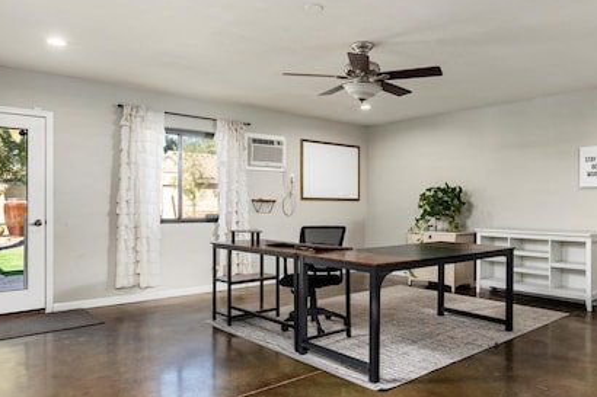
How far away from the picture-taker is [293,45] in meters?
4.07

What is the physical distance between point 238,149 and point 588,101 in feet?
14.6

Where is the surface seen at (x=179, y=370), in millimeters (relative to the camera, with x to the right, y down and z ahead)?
(-819, 1210, 3417)

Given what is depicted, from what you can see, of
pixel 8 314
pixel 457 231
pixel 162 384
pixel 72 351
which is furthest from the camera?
pixel 457 231

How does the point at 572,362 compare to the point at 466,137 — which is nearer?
the point at 572,362

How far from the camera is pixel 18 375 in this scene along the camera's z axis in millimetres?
3405

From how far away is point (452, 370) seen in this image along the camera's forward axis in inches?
127

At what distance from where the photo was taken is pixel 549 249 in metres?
5.23

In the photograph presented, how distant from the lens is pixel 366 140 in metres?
8.18

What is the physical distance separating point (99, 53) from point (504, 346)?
4.37 metres

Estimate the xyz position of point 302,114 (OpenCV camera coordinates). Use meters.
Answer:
(0.08, -1.28, 7.14)

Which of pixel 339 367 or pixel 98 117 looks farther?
pixel 98 117

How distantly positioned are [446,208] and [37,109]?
5085 mm

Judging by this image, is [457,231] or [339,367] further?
[457,231]

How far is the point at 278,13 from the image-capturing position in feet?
11.2

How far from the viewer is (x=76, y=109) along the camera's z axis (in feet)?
17.9

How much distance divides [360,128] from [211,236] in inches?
130

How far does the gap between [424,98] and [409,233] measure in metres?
2.00

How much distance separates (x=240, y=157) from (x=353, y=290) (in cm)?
233

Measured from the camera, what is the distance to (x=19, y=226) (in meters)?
5.13

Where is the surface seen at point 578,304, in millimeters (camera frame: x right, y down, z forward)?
(3253, 1235, 5126)

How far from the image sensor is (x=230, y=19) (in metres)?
3.57

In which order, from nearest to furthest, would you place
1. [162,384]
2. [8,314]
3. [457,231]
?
[162,384] < [8,314] < [457,231]
